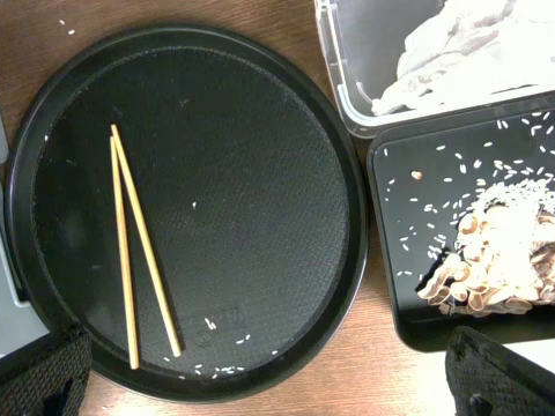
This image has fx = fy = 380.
**Which is at a greater distance from the camera, point <269, 394> or point <537, 65>?**
point <269, 394>

**How far does point <464, 146> sit from point <269, 394>?**
around 29.9 centimetres

**For this image, determine the depth of point <269, 362>.**
around 37.0 centimetres

**Does point <274, 231> lie beyond 17 centimetres of the camera?**
yes

**From the camera's point of view, how much farther is point <464, 146> than point <473, 83>?**
around 4.9 centimetres

**What distance separates point <376, 188> from the camera?**
around 33.2 centimetres

**What's the spatial distance between point <269, 362> and point <376, 188>?**
around 19.7 centimetres

